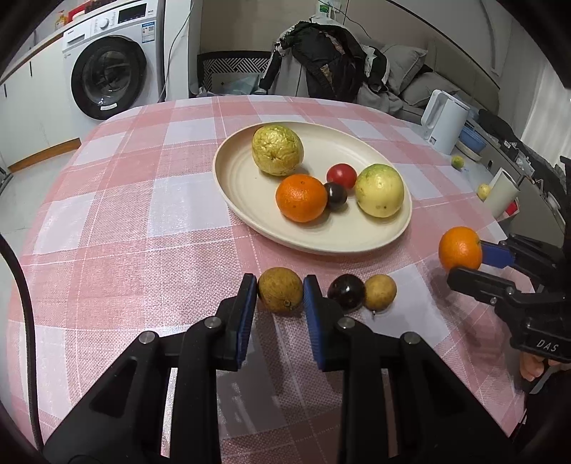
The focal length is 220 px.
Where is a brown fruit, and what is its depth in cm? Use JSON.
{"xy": [280, 289], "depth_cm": 11.5}
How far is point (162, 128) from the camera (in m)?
0.27
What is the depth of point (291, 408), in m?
0.09
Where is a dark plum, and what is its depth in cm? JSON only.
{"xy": [346, 291], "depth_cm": 12.7}
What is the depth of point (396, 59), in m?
0.94
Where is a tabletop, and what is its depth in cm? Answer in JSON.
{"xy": [118, 221], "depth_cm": 15.7}
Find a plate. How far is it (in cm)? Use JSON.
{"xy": [243, 186], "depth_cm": 19.9}
